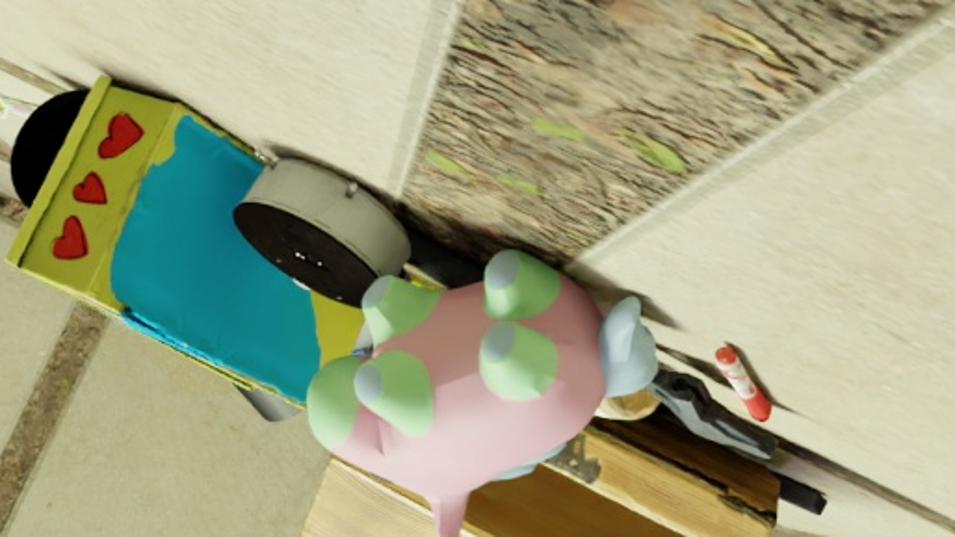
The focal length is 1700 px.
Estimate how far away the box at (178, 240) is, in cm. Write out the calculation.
Opposite edges: (16, 137), (354, 337)
Real span: about 22.7 cm
Apparent span = sqrt((354 - 16)^2 + (337 - 137)^2) = 393 px
Distance = focal length * real span / apparent span = 1700 * 22.7 / 393 = 98.2 cm
